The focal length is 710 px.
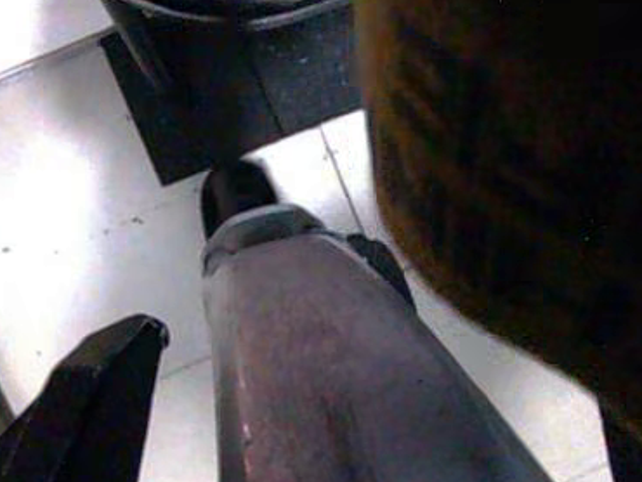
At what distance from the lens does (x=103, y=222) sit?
612 millimetres

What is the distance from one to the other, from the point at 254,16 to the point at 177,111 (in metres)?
0.340

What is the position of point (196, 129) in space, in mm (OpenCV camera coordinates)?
(-104, -94, 601)

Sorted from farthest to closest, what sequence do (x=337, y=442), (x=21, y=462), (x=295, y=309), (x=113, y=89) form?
(x=113, y=89) → (x=295, y=309) → (x=337, y=442) → (x=21, y=462)

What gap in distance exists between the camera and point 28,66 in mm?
592

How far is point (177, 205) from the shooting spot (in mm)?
615

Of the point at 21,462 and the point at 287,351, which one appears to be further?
the point at 287,351

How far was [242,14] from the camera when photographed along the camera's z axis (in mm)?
270

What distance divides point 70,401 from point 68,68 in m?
0.562

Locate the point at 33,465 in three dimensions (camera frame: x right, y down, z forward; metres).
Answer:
(-0.030, 0.024, 0.075)

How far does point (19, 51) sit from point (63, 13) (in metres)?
0.048

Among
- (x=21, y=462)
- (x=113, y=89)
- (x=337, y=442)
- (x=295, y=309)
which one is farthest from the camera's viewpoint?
(x=113, y=89)

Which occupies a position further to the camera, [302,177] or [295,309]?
[302,177]

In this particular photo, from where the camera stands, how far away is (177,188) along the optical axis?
61.2cm

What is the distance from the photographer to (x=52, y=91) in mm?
593

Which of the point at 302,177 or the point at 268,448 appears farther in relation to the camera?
the point at 302,177

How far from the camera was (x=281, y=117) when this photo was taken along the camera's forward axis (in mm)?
604

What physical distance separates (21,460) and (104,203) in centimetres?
55.9

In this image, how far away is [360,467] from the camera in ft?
0.455

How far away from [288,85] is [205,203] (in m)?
0.122

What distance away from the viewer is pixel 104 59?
589 mm

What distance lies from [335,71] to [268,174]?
0.104m

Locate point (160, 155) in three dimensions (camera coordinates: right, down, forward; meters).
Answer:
(-0.135, -0.072, 0.602)
